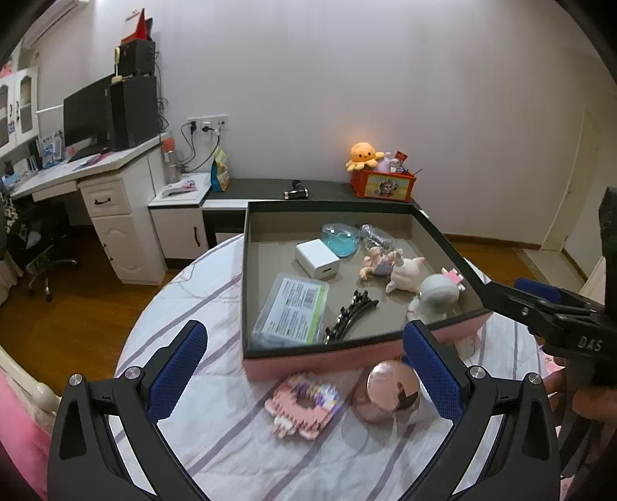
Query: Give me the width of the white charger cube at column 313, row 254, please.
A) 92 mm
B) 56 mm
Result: B) 56 mm
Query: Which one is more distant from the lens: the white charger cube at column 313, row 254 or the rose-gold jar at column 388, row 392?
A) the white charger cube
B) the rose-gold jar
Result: A) the white charger cube
